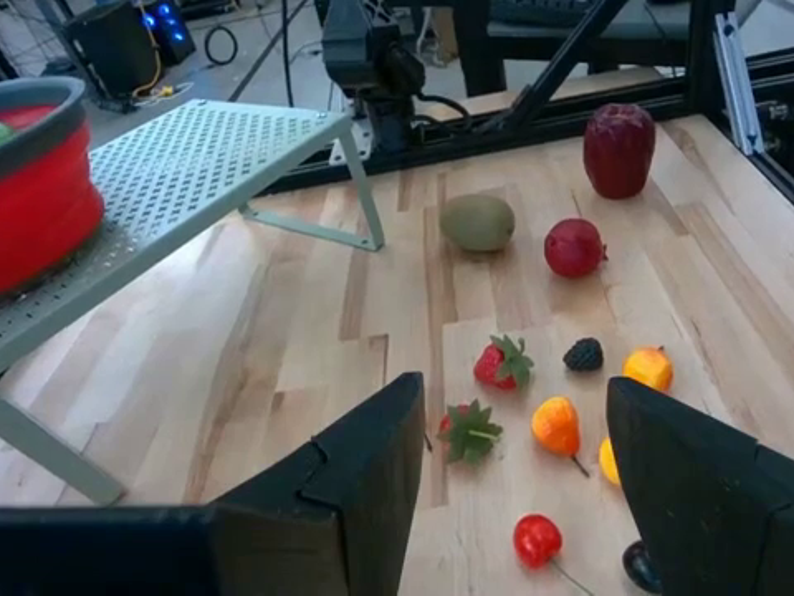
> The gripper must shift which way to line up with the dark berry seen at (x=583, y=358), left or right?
right
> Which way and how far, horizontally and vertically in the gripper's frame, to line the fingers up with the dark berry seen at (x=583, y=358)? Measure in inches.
right by 2.6 and down by 4.1
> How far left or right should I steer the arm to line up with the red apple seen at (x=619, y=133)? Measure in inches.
right by 4.9
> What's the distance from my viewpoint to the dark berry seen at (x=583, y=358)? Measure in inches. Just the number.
14.3
